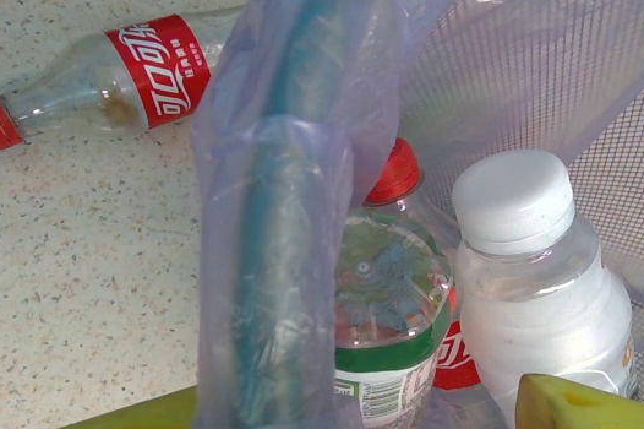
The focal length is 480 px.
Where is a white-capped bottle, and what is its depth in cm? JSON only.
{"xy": [534, 287], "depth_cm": 16.1}
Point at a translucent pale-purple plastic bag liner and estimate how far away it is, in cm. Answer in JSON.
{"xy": [303, 177], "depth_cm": 6.1}
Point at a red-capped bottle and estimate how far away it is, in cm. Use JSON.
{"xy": [391, 298], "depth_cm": 14.9}
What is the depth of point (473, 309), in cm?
17.3
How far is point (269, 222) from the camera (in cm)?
5.8
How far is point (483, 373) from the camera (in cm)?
18.8
